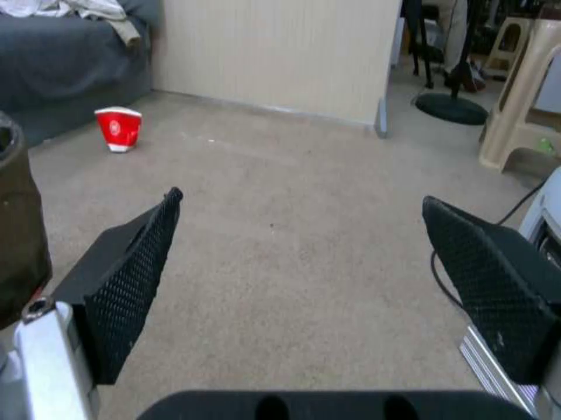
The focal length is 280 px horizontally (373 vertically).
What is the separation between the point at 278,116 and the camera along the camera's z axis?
136.1 centimetres

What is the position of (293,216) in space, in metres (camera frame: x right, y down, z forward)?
(0.031, 0.013, 0.775)

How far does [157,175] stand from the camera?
882 mm

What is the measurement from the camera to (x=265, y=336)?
49.3 centimetres

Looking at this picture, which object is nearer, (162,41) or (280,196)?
(280,196)

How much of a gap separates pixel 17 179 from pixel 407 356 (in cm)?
59.7

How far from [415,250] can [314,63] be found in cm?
88.7

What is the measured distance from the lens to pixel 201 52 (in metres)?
1.41

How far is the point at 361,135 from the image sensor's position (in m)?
1.27

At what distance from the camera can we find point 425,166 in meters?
1.08

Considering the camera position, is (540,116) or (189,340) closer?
(189,340)

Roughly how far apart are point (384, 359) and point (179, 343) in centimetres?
34.2

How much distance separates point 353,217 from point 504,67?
10.878 ft

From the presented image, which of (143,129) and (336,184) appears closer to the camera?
(336,184)

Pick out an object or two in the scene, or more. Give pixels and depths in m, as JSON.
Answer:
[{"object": "trash can", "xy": [17, 228], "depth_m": 0.365}]

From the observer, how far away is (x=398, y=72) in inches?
97.93

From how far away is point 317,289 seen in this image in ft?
1.92

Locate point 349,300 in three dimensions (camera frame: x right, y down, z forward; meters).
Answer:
(0.134, 0.134, 0.567)
